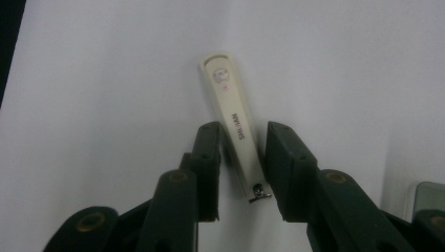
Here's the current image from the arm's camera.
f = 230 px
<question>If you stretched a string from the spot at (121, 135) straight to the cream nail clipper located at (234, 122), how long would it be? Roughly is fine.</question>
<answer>2 inches.</answer>
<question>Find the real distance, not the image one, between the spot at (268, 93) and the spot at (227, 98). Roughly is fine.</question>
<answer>1 inch.</answer>
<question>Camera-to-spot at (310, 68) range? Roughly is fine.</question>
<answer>5 inches.</answer>
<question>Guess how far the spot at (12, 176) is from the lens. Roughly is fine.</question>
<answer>4 inches.</answer>
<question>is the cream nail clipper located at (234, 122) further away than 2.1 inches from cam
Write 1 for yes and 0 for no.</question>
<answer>1</answer>
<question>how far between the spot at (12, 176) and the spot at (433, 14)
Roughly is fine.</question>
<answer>9 inches.</answer>
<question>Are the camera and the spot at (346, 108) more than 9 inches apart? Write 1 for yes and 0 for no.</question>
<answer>0</answer>
